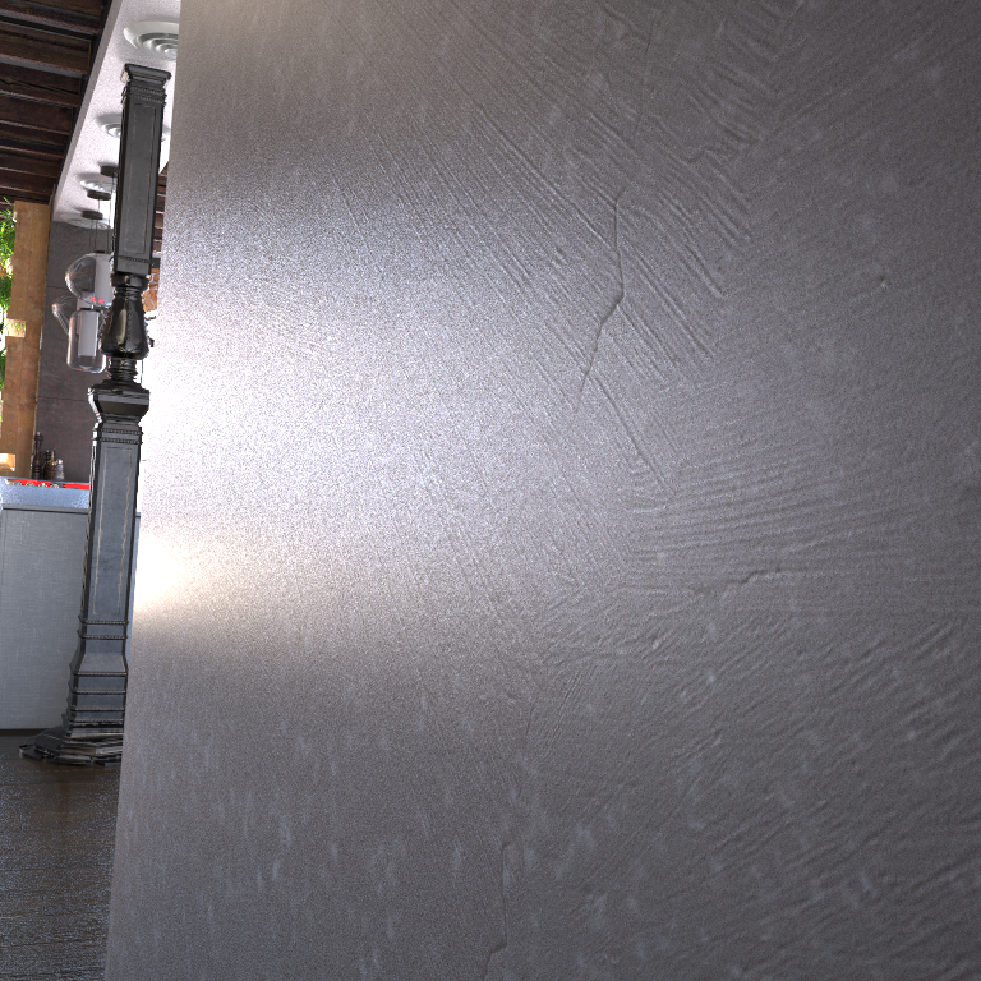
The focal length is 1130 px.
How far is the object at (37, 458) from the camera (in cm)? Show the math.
Edges: (39, 433), (35, 479)
Physical size ~ 28.2 cm
Size in pixels = sqrt((39 - 35)**2 + (479 - 433)**2) = 46 px
Depth = focal length * physical size / size in pixels = 1130 * 28.2 / 46 = 692.7 cm
